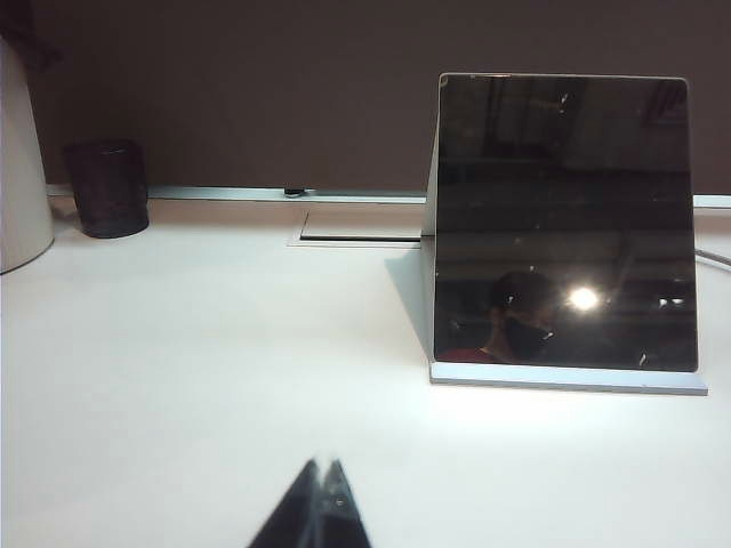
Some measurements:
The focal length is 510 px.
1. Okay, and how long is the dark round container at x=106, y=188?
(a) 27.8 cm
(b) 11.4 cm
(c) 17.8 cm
(b) 11.4 cm
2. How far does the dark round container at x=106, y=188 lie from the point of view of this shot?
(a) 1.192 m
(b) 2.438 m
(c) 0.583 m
(c) 0.583 m
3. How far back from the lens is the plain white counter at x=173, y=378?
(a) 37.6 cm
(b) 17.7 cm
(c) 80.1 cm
(a) 37.6 cm
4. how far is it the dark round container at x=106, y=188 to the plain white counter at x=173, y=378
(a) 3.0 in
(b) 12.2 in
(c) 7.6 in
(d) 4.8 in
(b) 12.2 in
